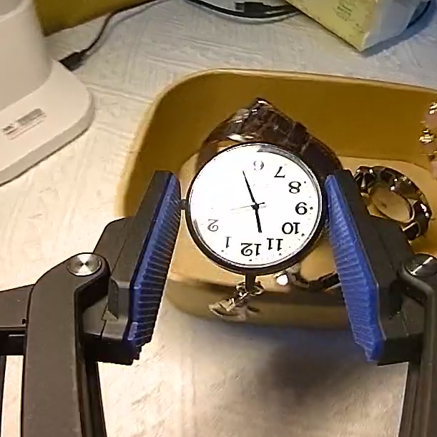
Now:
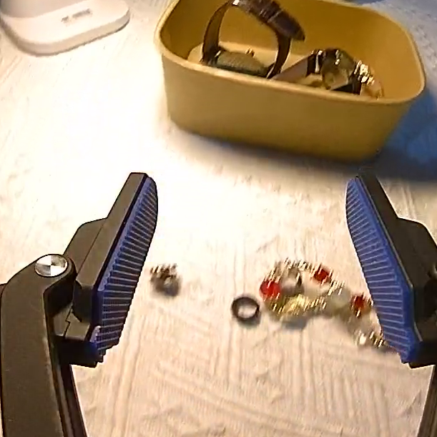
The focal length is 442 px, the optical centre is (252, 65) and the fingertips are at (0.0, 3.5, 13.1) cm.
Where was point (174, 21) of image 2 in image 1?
[153, 149]
